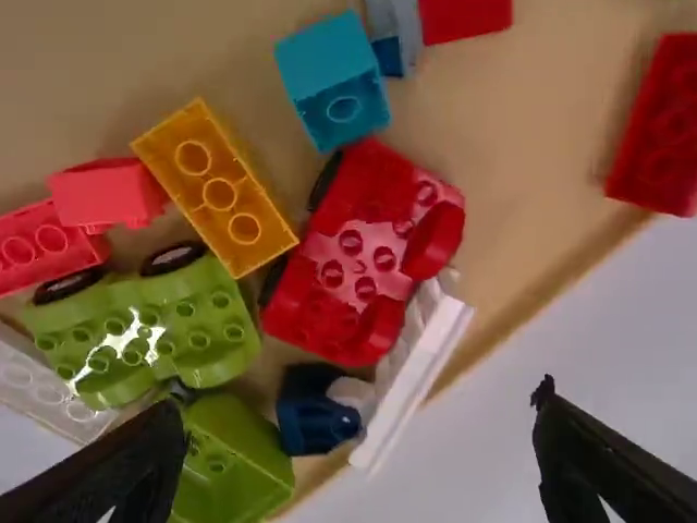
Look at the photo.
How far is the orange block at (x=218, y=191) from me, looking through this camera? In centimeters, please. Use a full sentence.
Relative to the camera, the orange block at (x=218, y=191) sits at a depth of 16.6 centimeters.

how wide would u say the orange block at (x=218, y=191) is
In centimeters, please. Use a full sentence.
The physical width of the orange block at (x=218, y=191) comes out to 3.3 centimeters.

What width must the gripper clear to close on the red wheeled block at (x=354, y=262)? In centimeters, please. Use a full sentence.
The real-world width of the red wheeled block at (x=354, y=262) is close to 5.3 centimeters.

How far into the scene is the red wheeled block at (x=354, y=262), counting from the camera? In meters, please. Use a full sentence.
The distance from the camera to the red wheeled block at (x=354, y=262) is 0.177 meters.

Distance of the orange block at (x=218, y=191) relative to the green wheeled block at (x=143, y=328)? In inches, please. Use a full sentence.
Going straight from the green wheeled block at (x=143, y=328) to the orange block at (x=218, y=191) covers 2.8 inches.

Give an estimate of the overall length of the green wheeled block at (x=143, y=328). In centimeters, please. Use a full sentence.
In the real world, the longest dimension of the green wheeled block at (x=143, y=328) is about 9.4 centimeters.

